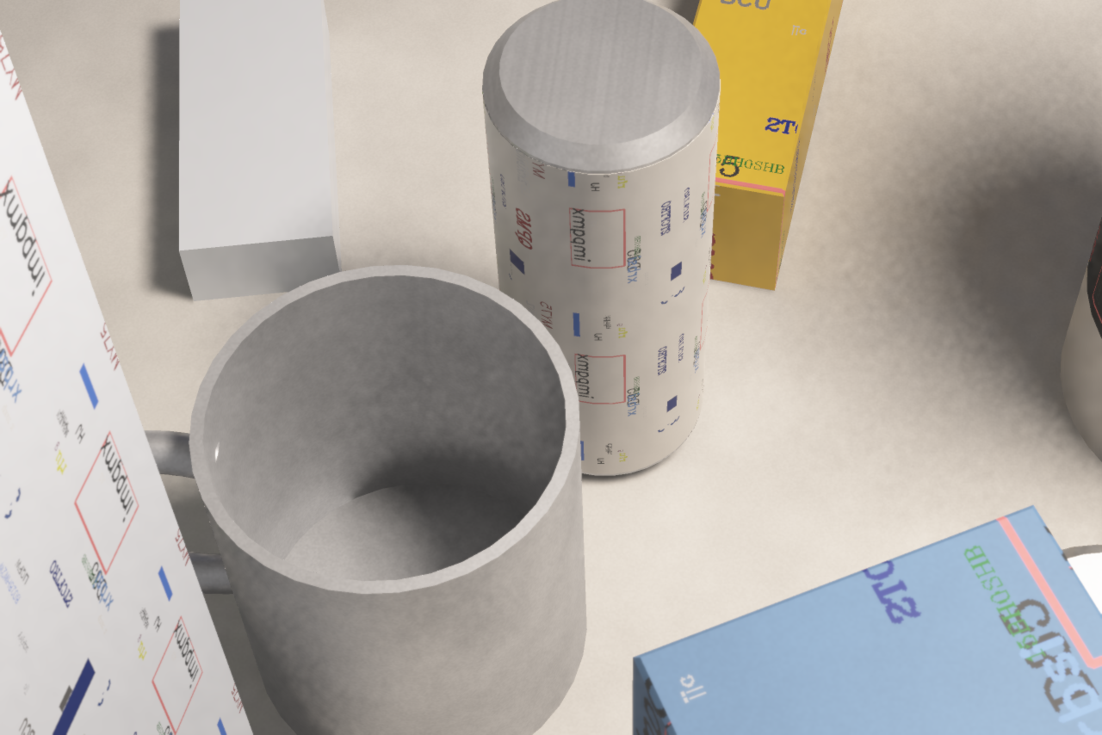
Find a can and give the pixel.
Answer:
(609, 210)

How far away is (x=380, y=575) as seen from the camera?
20.94 inches

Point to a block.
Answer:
(256, 147)

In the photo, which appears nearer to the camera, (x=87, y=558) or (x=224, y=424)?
(x=87, y=558)

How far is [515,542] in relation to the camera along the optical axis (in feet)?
1.414

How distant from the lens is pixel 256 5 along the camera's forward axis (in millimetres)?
622

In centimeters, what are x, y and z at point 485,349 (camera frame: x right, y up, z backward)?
(-1.6, 0.4, -48.7)

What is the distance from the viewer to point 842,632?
0.286m

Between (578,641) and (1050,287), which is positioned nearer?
(578,641)

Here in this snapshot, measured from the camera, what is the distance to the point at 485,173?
2.009 ft

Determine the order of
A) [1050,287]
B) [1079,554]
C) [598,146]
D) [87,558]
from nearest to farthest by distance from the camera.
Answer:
[87,558], [1079,554], [598,146], [1050,287]

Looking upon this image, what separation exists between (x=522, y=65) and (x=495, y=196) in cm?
3.6

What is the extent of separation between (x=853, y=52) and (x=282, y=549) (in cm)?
24.1

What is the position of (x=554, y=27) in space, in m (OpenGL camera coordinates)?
(0.001, 0.076, -0.462)

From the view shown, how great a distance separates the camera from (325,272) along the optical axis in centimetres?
58.4

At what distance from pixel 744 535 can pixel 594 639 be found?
1.95 inches

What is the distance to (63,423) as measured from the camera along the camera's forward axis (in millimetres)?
309

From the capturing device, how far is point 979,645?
284 mm

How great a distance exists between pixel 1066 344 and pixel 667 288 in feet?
0.447
